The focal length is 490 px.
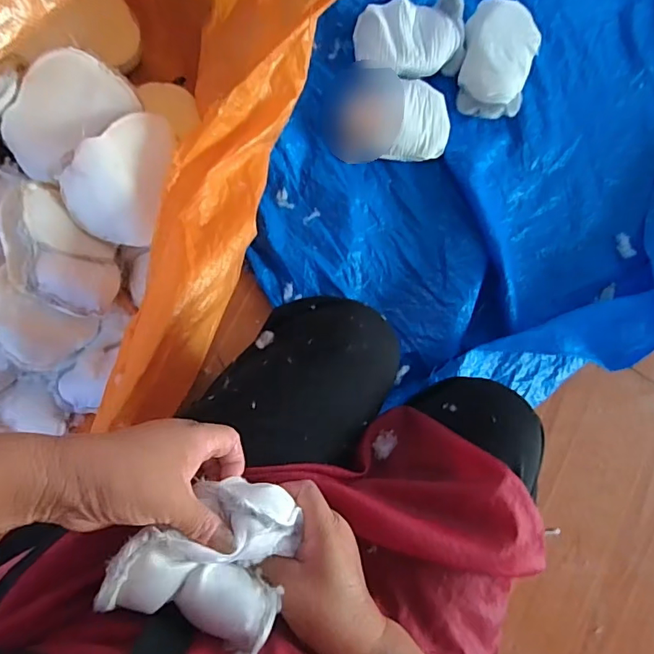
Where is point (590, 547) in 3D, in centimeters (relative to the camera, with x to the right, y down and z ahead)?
(43.9, 36.9, 78.9)

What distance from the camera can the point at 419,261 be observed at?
81.8 centimetres

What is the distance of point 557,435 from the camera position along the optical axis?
81.3 cm

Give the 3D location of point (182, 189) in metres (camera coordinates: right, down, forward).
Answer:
(-0.184, -0.173, 0.632)

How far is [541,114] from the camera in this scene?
2.901 feet

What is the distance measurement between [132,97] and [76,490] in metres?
0.579

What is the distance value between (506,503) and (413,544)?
0.278 ft

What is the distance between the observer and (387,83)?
76.9 cm

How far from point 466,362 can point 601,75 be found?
0.623m

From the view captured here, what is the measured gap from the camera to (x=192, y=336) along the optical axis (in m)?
0.630

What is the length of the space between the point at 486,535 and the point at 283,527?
173mm

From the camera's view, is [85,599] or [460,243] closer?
[85,599]

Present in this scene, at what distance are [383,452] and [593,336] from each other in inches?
18.31

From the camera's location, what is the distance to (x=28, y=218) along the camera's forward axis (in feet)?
1.972

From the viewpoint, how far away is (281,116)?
2.316ft

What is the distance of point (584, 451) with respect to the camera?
811 mm

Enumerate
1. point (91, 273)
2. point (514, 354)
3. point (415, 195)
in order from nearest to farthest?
point (91, 273) < point (514, 354) < point (415, 195)

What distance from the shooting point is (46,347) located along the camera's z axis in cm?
63.5

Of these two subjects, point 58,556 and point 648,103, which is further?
point 648,103

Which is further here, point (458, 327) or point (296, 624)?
point (458, 327)

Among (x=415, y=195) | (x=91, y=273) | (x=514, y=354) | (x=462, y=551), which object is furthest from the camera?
(x=415, y=195)

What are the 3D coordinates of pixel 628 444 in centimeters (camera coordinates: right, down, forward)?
(51.8, 20.3, 82.8)

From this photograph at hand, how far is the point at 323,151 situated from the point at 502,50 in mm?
323
